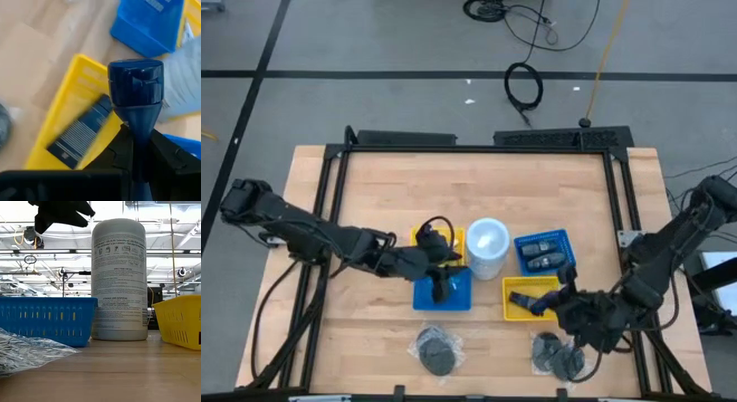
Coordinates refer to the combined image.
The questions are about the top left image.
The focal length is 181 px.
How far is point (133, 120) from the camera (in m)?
0.09
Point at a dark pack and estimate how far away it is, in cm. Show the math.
Pixel: (81, 134)
Opposite edges: (74, 120), (94, 139)
Apparent span = sqrt((94 - 74)^2 + (139 - 120)^2) = 28 px
True span: about 3.5 cm
Distance from the camera = focal length * true span / apparent span = 181 * 3.5 / 28 = 22.6 cm
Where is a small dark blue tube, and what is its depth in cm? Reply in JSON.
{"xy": [135, 92], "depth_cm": 8.2}
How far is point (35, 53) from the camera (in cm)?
24.3
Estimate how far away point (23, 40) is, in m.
0.24
